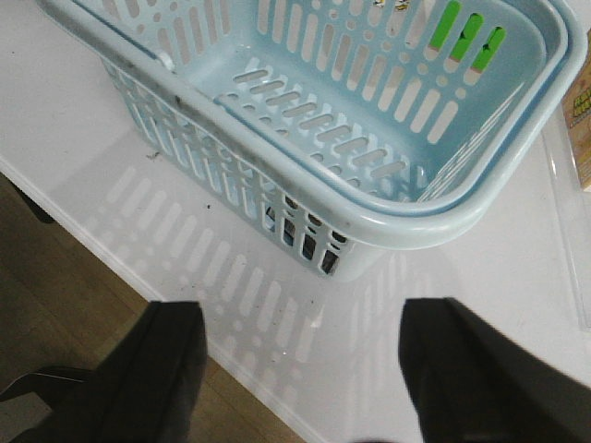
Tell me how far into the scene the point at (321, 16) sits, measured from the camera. Its depth is about 41.3 centimeters.
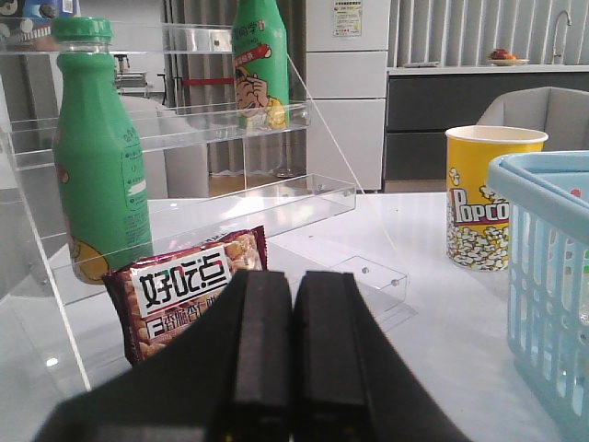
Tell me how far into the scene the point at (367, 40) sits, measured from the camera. Its depth is about 324.6 centimeters.
